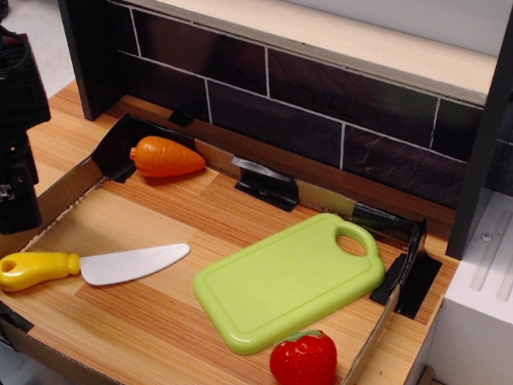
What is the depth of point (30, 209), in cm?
36.8
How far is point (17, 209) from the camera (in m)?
0.37
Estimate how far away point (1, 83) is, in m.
0.35
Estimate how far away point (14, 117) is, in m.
0.36
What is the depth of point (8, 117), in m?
0.36
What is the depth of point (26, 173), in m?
0.35
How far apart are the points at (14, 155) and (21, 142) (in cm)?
1.1
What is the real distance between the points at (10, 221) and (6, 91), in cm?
7.9
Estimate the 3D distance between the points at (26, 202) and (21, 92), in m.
0.07
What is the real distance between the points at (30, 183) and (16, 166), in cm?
1.4
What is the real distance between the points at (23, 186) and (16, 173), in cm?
0.9
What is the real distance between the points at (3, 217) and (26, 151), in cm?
6.3
